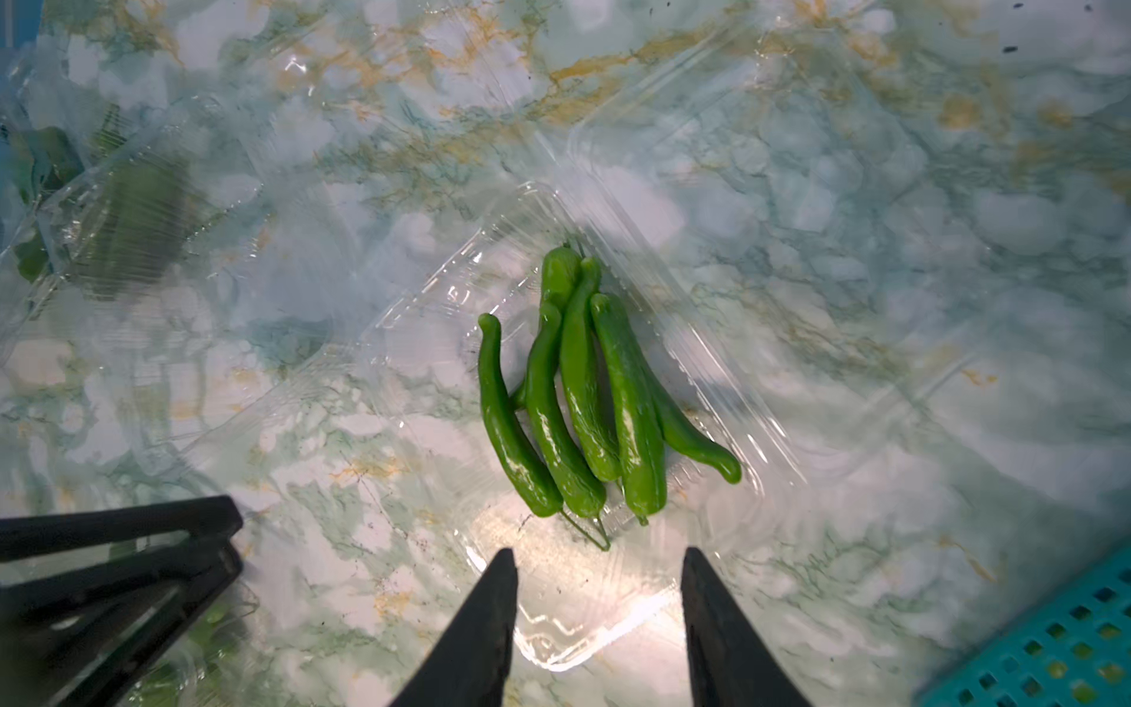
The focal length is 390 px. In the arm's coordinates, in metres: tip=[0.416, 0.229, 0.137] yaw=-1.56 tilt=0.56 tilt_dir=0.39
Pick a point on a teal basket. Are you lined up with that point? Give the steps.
Teal basket: at (1042, 658)
Spot straight below the gripper: (630, 474)
Offset right in the picture ≈ 0.155 m
Offset up in the picture ≈ -0.057 m
Picture right, in the arm's axes = (cos(yaw), sin(yaw)) = (cos(-1.56), sin(-1.56)) = (0.011, -1.000)
Picture up, in the arm's axes = (-sin(yaw), cos(yaw)) = (1.000, 0.011)
Move = offset right · picture right + offset up · picture up = 0.155 · (0.011, -1.000) + (-0.057) · (1.000, 0.011) = (-0.055, -0.156) m
New position = tip + move = (0.416, 0.229) + (-0.055, -0.156) = (0.361, 0.073) m
Distance to move = √((-0.055)² + (-0.156)²) = 0.165 m
Lined up (within 0.02 m)? 0.165 ≥ 0.02, so no
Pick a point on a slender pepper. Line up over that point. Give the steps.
Slender pepper: at (532, 479)
Spot straight below the gripper: (630, 474)
Offset right in the picture ≈ -0.051 m
Offset up in the picture ≈ -0.007 m
Picture right, in the arm's axes = (cos(yaw), sin(yaw)) = (cos(-1.56), sin(-1.56)) = (0.011, -1.000)
Picture up, in the arm's axes = (-sin(yaw), cos(yaw)) = (1.000, 0.011)
Move = offset right · picture right + offset up · picture up = -0.051 · (0.011, -1.000) + (-0.007) · (1.000, 0.011) = (-0.008, 0.051) m
New position = tip + move = (0.416, 0.229) + (-0.008, 0.051) = (0.408, 0.280) m
Distance to move = √((-0.008)² + 0.051²) = 0.052 m
Lined up to begin with (within 0.02 m)? 0.052 ≥ 0.02, so no
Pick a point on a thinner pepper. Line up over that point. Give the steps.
Thinner pepper: at (579, 347)
Spot straight below the gripper: (630, 474)
Offset right in the picture ≈ -0.025 m
Offset up in the picture ≈ 0.055 m
Picture right, in the arm's axes = (cos(yaw), sin(yaw)) = (cos(-1.56), sin(-1.56)) = (0.011, -1.000)
Picture up, in the arm's axes = (-sin(yaw), cos(yaw)) = (1.000, 0.011)
Move = offset right · picture right + offset up · picture up = -0.025 · (0.011, -1.000) + 0.055 · (1.000, 0.011) = (0.055, 0.026) m
New position = tip + move = (0.416, 0.229) + (0.055, 0.026) = (0.471, 0.255) m
Distance to move = √(0.055² + 0.026²) = 0.061 m
Lined up to begin with (within 0.02 m)? 0.061 ≥ 0.02, so no
